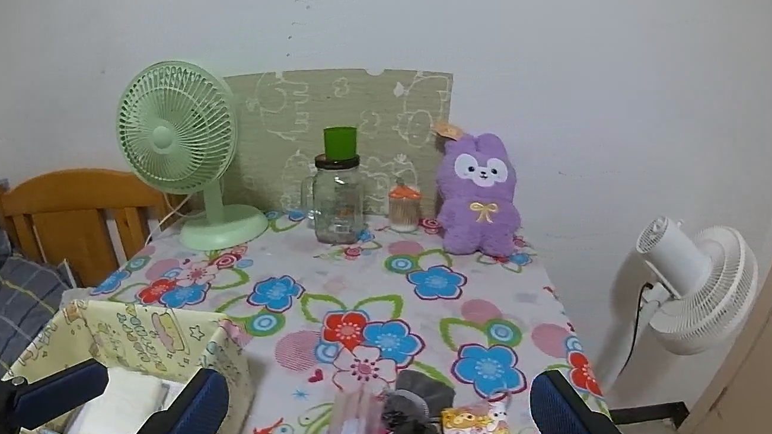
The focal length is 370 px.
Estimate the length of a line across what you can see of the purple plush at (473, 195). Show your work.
True size ≈ 11.9 cm
Edges: (441, 197), (513, 194)
Size in pixels = √((513 − 441)² + (197 − 194)²) = 72 px
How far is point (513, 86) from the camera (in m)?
0.569
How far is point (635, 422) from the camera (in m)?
1.012
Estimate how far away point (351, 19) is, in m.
0.536
